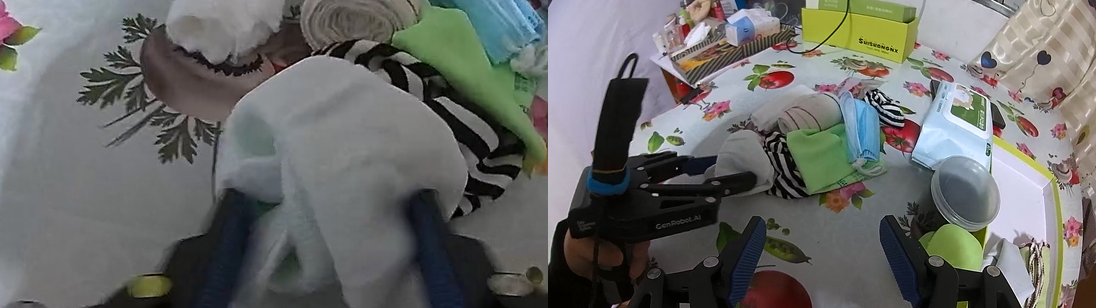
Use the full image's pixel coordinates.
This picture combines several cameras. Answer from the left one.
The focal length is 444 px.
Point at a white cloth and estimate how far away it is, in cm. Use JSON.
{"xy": [349, 125], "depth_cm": 10.5}
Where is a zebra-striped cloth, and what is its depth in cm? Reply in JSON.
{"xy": [464, 121], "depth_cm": 13.7}
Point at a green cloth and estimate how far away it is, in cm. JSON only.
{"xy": [460, 56], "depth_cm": 15.3}
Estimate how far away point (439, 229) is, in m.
0.094
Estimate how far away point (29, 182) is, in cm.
11.9
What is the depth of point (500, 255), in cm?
14.1
